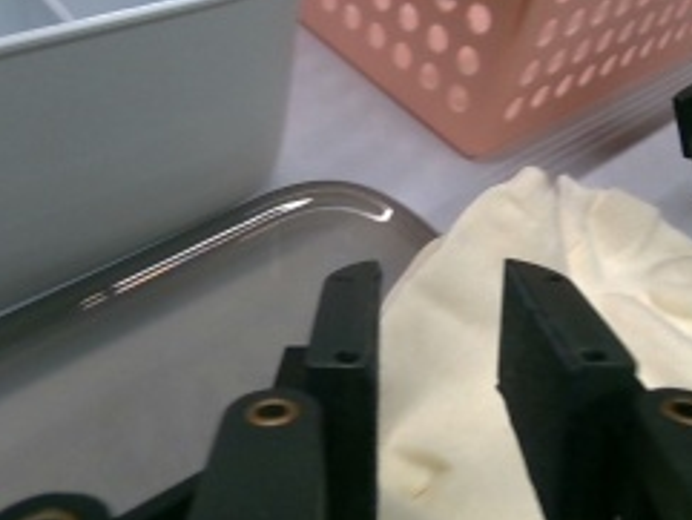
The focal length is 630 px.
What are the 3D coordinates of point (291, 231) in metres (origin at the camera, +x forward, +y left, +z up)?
(0.200, 0.017, 0.009)

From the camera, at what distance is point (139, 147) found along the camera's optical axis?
158 millimetres

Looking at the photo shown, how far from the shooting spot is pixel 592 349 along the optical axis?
2.99 inches

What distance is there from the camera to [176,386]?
0.16 meters

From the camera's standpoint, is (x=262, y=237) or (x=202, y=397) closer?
(x=202, y=397)

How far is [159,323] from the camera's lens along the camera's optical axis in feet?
0.57

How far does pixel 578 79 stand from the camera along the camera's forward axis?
0.24 m

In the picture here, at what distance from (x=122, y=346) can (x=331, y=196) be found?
0.08 m

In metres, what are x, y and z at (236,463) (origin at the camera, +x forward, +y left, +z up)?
(0.062, 0.011, -0.020)

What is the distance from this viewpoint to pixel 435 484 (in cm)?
12.9

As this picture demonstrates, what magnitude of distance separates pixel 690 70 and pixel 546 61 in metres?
0.14

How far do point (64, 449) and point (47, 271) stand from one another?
0.05 meters

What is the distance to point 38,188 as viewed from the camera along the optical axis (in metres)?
0.15

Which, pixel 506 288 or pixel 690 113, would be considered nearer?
pixel 506 288

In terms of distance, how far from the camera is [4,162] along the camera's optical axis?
13.6 cm

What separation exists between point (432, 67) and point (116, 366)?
5.83 inches

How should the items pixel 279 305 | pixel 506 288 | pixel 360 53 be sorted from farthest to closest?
pixel 360 53, pixel 279 305, pixel 506 288

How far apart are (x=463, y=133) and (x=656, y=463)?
0.594ft

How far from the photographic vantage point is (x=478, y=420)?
0.476 ft

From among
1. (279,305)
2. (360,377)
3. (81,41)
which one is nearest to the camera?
(360,377)

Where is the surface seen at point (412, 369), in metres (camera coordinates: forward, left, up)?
(0.155, -0.017, -0.027)

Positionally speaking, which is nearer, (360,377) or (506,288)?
(360,377)

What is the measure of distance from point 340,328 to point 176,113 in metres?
0.10
